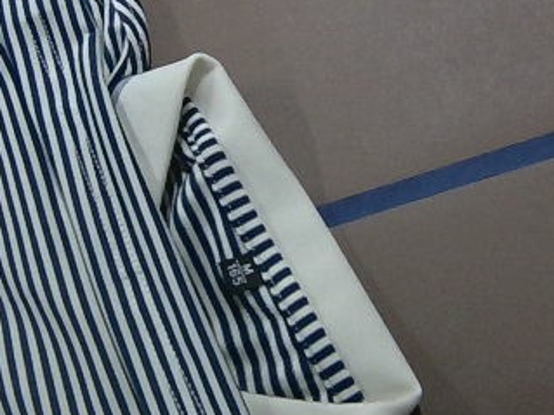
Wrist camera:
[request] For this image, is the collar near (303,271) less than 20 cm away from the camera? Answer in JSON.
[reply] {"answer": false}
[request] For this image, determine the depth of the point at (379,412). (Unit: centimeters) Answer in JSON.
[reply] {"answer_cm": 28.8}
[request] What is the distance between the camera and the point at (348,91) (centimeters)? Answer in JSON.
[reply] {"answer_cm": 33.3}
[request] What is the distance between the point at (348,91) and the collar near (303,271), measured point to point (centimeters)? Answer in JSON.
[reply] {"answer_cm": 7.8}
[request] Next, the distance between the point at (122,330) and the point at (379,412). (Unit: centimeters) Answer in JSON.
[reply] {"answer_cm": 10.1}
[request] What's the depth of the point at (122,330) in this frame (centimeters)? Answer in JSON.
[reply] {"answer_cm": 30.9}
[request] Looking at this photo, what's the depth of the point at (176,221) (centimeters)? Answer in JSON.
[reply] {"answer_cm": 32.2}
